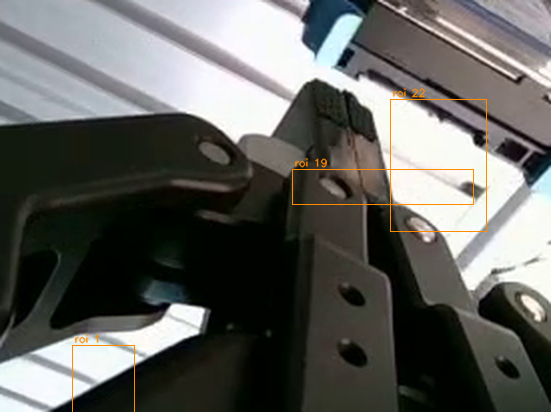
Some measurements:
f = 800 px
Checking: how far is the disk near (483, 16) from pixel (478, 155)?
approx. 17.9 centimetres

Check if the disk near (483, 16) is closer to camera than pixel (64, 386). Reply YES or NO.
YES

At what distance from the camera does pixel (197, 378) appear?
approx. 8.2 centimetres

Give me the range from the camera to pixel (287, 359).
approx. 8.2 centimetres

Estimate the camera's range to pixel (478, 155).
approx. 39.7 centimetres

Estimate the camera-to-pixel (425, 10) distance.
approx. 20.1 centimetres

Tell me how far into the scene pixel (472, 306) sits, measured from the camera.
approx. 11.6 centimetres

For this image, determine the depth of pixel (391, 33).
approx. 19.7 centimetres

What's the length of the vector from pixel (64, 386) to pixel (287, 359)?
approx. 45.8 centimetres

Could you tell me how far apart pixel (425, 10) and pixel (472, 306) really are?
approx. 10.7 centimetres

